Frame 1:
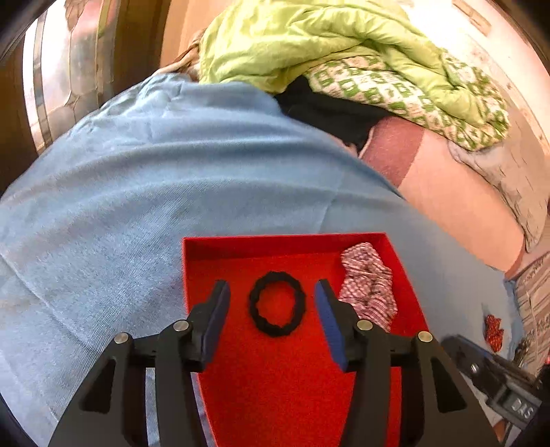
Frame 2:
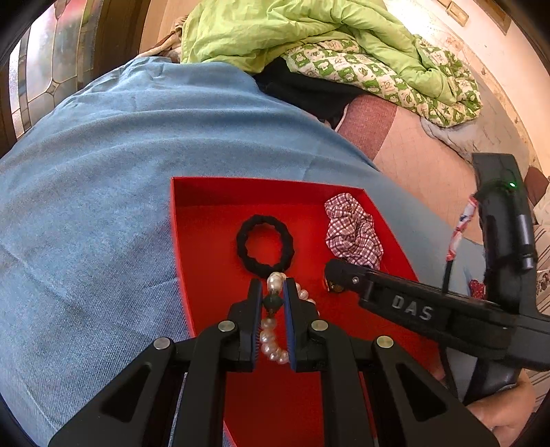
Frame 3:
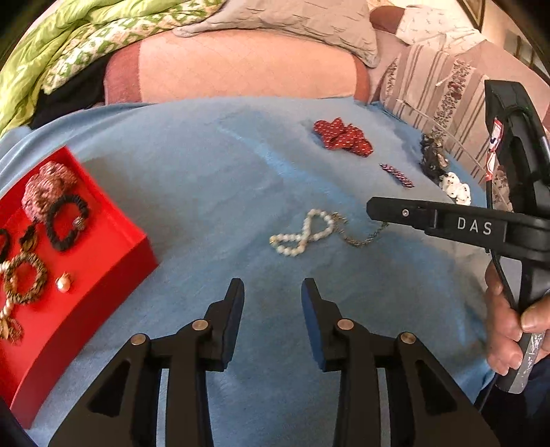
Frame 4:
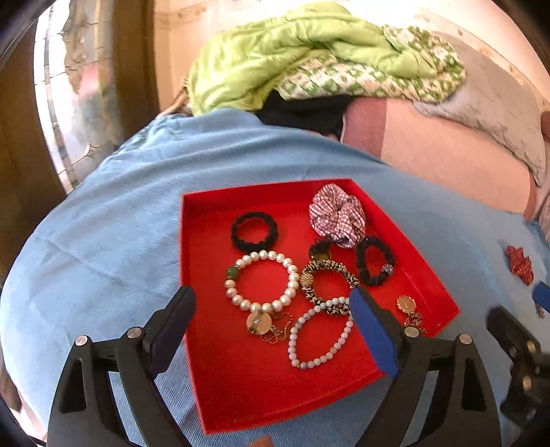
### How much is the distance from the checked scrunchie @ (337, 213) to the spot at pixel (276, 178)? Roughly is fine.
roughly 14 centimeters

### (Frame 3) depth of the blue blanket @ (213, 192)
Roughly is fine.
20 centimeters, roughly.

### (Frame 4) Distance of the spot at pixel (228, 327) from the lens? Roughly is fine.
Close to 16 centimeters.

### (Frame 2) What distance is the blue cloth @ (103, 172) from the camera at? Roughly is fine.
Estimated at 15 centimeters.

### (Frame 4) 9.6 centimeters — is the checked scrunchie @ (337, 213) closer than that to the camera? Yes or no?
No.

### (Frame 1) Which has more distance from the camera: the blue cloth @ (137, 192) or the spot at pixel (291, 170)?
I'd go with the spot at pixel (291, 170).

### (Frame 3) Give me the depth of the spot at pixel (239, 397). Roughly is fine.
The depth is 10 centimeters.

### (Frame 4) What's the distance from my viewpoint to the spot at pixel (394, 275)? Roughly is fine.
21 centimeters from the camera.

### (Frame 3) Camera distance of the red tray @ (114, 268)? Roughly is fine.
Somewhere near 10 centimeters.

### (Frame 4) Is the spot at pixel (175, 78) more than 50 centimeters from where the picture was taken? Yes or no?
Yes.

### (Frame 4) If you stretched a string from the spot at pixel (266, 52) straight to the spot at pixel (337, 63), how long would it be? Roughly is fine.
My estimate is 20 centimeters.

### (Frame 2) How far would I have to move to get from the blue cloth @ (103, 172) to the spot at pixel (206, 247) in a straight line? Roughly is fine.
Around 13 centimeters, point to point.

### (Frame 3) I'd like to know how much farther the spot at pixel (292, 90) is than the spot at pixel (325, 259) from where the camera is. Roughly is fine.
The spot at pixel (292, 90) sits 31 centimeters further back.

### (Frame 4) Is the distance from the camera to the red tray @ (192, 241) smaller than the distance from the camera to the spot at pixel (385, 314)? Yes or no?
No.

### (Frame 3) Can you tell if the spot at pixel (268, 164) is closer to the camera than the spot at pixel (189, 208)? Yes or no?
No.

